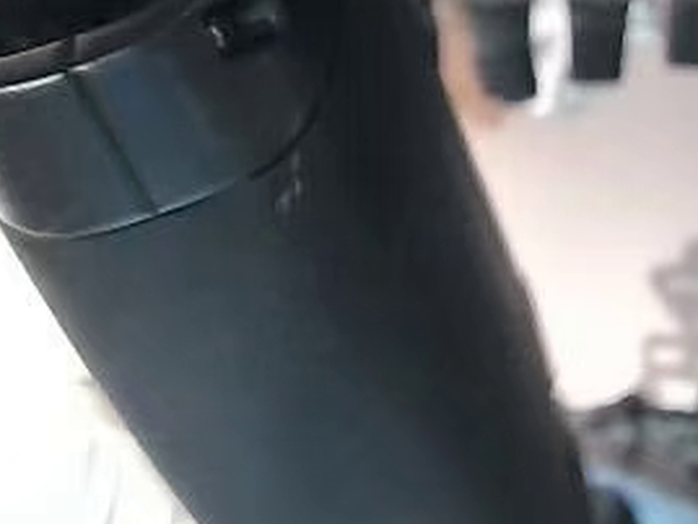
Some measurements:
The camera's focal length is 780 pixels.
The distance between the lens and the spot at (x=50, y=151) is 71 millimetres.
Between the spot at (x=465, y=421) and the spot at (x=73, y=32), the more distant from the lens is the spot at (x=465, y=421).
distance from the spot at (x=50, y=151) to the spot at (x=229, y=250) is roughly 17 millimetres
